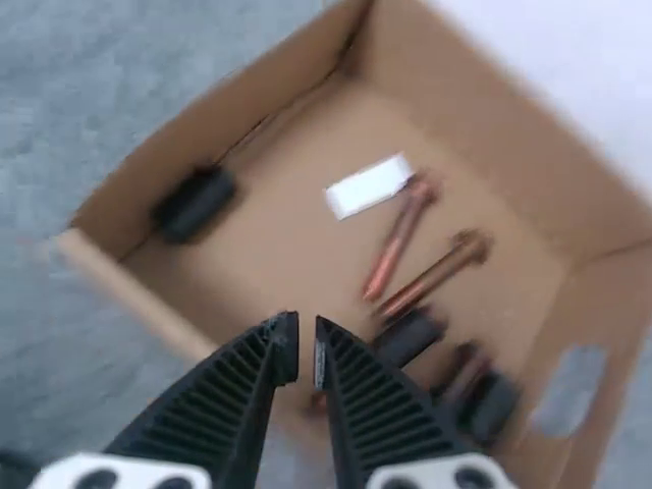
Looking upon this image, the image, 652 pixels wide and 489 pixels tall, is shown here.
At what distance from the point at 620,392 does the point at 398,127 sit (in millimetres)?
167

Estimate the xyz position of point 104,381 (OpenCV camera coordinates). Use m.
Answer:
(-0.091, 0.054, 0.182)

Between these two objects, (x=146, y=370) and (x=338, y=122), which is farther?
(x=338, y=122)

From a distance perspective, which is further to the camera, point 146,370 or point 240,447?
point 146,370

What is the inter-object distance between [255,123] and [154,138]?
0.076 metres

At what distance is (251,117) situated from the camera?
0.209 metres

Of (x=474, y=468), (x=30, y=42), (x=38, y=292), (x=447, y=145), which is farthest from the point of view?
(x=447, y=145)

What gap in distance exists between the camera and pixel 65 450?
0.171m

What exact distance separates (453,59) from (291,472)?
20.1 cm

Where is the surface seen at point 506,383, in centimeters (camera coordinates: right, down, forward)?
(8.1, 6.6, 21.9)

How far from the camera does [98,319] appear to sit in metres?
0.186

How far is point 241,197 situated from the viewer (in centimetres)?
21.8

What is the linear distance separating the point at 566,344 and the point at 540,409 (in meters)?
0.037

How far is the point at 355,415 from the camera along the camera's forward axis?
0.092 meters

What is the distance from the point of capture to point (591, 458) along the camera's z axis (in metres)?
0.174

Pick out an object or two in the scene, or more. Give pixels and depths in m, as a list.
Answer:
- black sleeve [194, 202]: 0.193 m
- white label [369, 185]: 0.242 m

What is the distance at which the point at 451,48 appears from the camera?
0.215m

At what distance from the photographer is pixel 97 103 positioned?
0.686 feet
